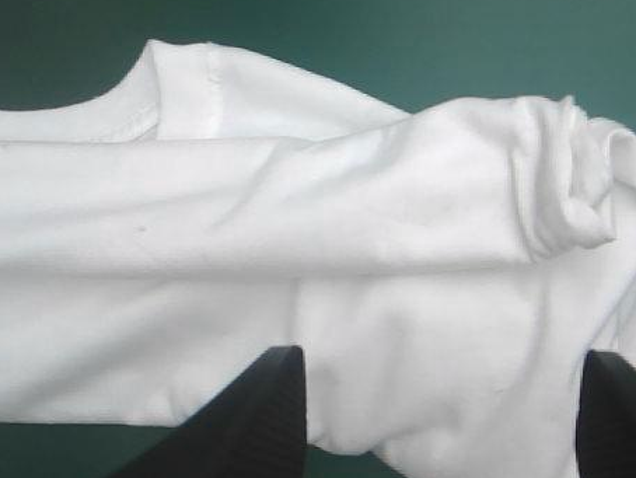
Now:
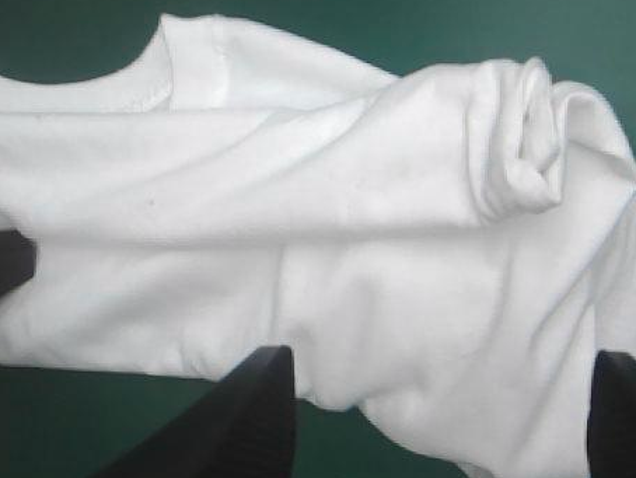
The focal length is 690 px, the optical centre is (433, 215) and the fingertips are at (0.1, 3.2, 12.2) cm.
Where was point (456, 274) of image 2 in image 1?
[489, 309]
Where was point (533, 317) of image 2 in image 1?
[572, 350]
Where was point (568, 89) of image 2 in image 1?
[605, 125]
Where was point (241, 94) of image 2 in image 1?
[237, 125]
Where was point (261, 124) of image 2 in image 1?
[269, 153]
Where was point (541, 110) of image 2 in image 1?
[589, 147]
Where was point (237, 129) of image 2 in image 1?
[242, 159]
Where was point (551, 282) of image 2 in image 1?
[588, 316]
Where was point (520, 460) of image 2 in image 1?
out of view
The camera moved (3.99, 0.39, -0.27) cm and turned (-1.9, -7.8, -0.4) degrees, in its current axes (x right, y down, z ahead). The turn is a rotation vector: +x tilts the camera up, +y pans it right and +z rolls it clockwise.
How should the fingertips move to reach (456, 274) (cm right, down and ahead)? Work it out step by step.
In image 1: (489, 309)
Lens distortion: small
Without the rotation = (489, 309) rotated by (1.9, 7.8, 0.4) degrees = (584, 288)
Disparity in x = 584 − 456 = 128 px
Pixels from centre = 584 − 433 = 151 px
Depth = (focal length × move right − pixels from centre × move ahead) ÷ disparity = (690 × 3.99 − 151 × (-0.27)) ÷ 128 = (2753.1 − (-40.77)) ÷ 128 = 2793.87 ÷ 128 = 21.8 cm
Right of the camera = (x − centre x) × depth ÷ focal length = (456 − 433) × 21.8 ÷ 690 = 0.7 cm
Down from the camera = (y − centre y) × depth ÷ focal length = (274 − 215) × 21.8 ÷ 690 = 1.9 cm
Offset = (right, down, depth) − fingertips = (0.7, 1.9, 21.8) − (0.1, 3.2, 12.2) = (0.6, -1.3, 9.6) cm
Between the fingers? no
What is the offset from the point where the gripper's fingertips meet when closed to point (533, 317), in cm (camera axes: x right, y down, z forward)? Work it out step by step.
In image 1: (572, 350)
Lens distortion: small
Without the rotation = (572, 350) rotated by (1.9, 7.8, 0.4) degrees = (671, 332)
Disparity in x = 671 − 533 = 138 px
Pixels from centre = 671 − 433 = 238 px
Depth = (focal length × move right − pixels from centre × move ahead) ÷ disparity = (690 × 3.99 − 238 × (-0.27)) ÷ 138 = (2753.1 − (-64.26)) ÷ 138 = 2817.36 ÷ 138 = 20.4 cm
Right of the camera = (x − centre x) × depth ÷ focal length = (533 − 433) × 20.4 ÷ 690 = 3.0 cm
Down from the camera = (y − centre y) × depth ÷ focal length = (317 − 215) × 20.4 ÷ 690 = 3.0 cm
Offset = (right, down, depth) − fingertips = (3.0, 3.0, 20.4) − (0.1, 3.2, 12.2) = (2.9, -0.2, 8.2) cm
Between the fingers? no
